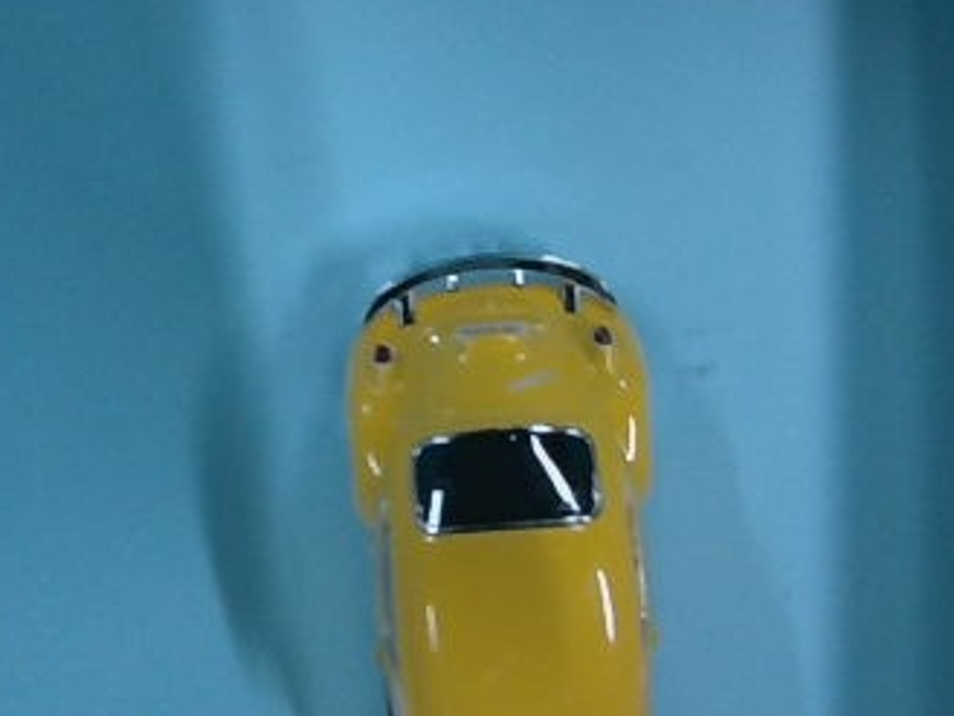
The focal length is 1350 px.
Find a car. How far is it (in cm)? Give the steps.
Pixel: (500, 395)
Opposite edges: (380, 604), (644, 588)
Apparent size = √((644 − 380)² + (604 − 588)²) = 264 px
True size ≈ 3.8 cm
Distance from the camera = focal length × true size / apparent size = 1350 × 3.8 / 264 = 19.4 cm
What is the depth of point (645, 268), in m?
0.215
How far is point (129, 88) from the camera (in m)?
0.205
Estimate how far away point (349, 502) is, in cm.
22.4
